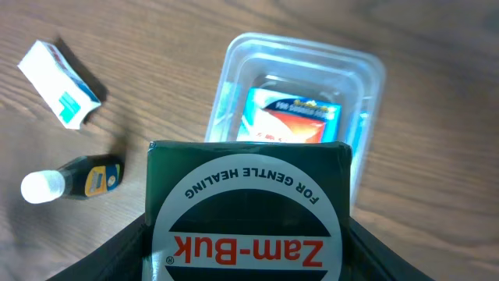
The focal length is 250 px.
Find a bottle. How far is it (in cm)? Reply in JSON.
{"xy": [89, 176], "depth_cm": 28.9}
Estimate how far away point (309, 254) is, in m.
0.073
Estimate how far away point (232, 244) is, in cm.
7.2
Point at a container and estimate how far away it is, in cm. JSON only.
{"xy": [326, 74], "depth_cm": 30.0}
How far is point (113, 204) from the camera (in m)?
0.352
